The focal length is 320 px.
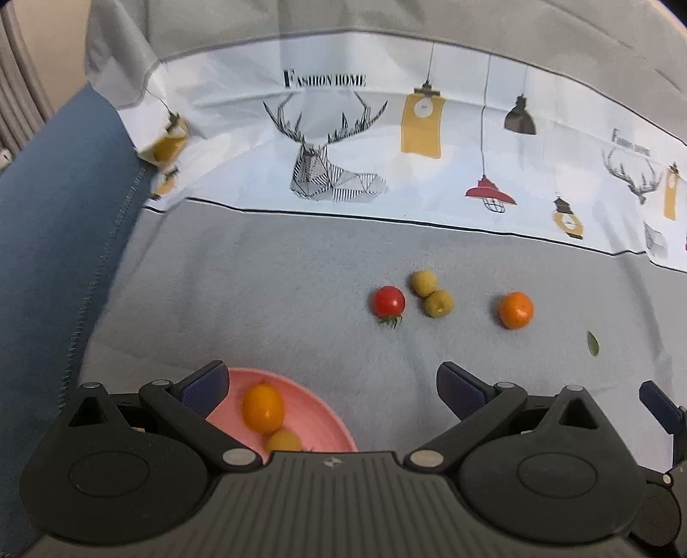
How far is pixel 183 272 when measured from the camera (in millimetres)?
318

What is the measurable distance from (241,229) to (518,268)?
331 millimetres

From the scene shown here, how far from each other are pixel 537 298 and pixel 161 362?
0.408 meters

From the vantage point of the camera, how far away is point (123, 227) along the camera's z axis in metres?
0.337

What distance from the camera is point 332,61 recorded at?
0.353m

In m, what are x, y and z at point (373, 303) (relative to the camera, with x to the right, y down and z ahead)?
(0.037, 0.015, 0.308)

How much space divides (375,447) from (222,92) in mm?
482

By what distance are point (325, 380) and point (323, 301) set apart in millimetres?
80

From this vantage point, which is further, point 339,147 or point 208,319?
point 339,147

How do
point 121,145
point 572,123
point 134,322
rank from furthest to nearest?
1. point 572,123
2. point 121,145
3. point 134,322

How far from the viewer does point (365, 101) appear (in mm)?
387

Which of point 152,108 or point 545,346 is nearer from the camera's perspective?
point 545,346

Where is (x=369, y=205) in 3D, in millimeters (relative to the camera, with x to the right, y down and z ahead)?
(41, -99, 377)

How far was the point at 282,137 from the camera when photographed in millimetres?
424

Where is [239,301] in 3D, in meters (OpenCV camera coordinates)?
(-0.096, 0.014, 0.312)

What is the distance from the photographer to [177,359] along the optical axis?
0.274 meters

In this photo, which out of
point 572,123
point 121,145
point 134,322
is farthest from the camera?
point 572,123

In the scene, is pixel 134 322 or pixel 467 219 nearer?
pixel 134 322

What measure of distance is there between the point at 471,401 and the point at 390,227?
284 mm

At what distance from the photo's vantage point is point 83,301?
264 millimetres

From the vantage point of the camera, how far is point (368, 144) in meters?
0.418

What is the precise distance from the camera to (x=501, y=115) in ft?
1.299

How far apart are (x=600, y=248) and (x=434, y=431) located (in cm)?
37.5
